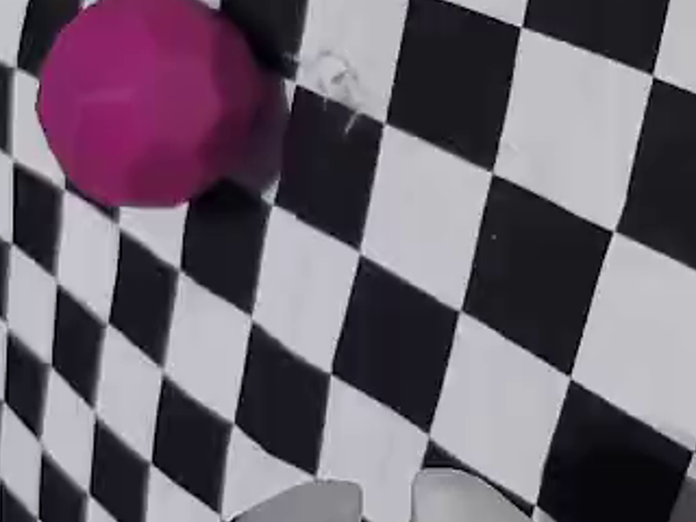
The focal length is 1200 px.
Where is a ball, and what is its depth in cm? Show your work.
Position in the image: (157, 94)
Opposite edges: (50, 146), (246, 48)
Apparent span = √((246 - 50)² + (146 - 48)²) = 219 px
Actual span ≈ 3.3 cm
Depth = focal length · actual span / apparent span = 1200 · 3.3 / 219 = 18.1 cm
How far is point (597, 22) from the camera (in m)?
0.139
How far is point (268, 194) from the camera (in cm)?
18.9
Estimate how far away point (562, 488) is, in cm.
15.5
